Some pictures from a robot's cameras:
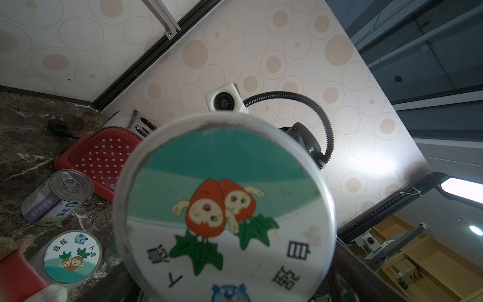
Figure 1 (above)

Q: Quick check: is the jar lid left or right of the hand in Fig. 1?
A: left
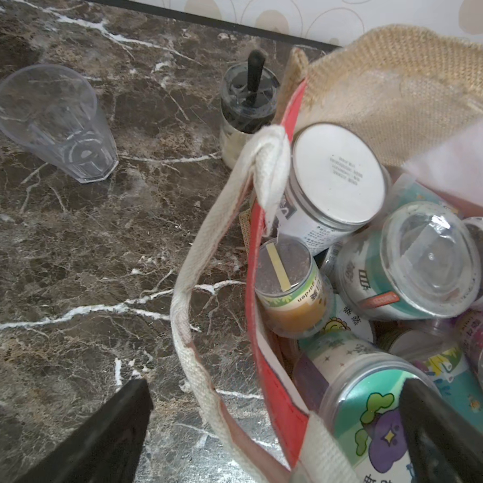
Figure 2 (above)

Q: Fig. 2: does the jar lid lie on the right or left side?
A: right
